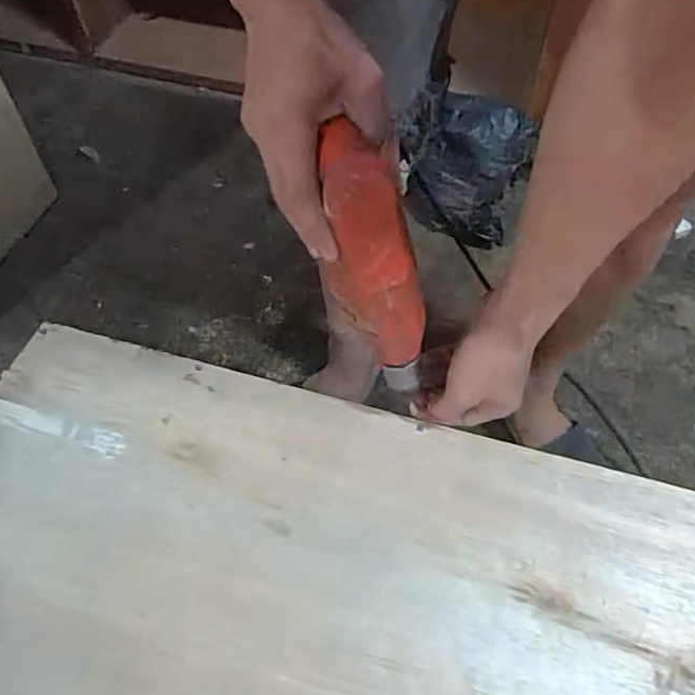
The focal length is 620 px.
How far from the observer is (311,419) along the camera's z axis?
54.4 centimetres

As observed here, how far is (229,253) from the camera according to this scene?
1.067 meters

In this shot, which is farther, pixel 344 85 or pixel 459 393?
pixel 459 393

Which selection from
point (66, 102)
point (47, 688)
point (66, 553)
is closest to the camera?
point (47, 688)

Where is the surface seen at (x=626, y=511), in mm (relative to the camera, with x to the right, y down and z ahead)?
(221, 130, 498)

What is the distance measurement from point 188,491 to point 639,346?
2.473ft

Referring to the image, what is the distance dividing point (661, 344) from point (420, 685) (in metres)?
0.742

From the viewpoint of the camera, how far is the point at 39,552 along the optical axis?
1.571 feet

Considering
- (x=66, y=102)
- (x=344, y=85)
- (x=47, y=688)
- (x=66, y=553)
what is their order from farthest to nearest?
(x=66, y=102)
(x=66, y=553)
(x=47, y=688)
(x=344, y=85)

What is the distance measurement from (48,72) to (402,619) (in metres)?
1.185

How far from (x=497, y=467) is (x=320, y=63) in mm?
340

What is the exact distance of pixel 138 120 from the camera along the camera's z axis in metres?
1.300

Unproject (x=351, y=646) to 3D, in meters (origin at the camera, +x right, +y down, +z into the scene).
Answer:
(0.003, 0.213, 0.445)

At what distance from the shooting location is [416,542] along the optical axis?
0.488 meters

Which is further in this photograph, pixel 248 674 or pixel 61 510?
pixel 61 510

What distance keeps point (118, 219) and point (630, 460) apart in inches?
35.07

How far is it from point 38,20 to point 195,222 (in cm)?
58.2

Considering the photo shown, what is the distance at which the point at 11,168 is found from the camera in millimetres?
1034

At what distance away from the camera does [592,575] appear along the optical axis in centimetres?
46.7

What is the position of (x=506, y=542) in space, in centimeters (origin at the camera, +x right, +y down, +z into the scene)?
(12.3, 15.1, 48.5)

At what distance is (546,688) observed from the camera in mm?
425

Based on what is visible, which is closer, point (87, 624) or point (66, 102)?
point (87, 624)

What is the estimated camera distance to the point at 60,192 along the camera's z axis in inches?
45.48
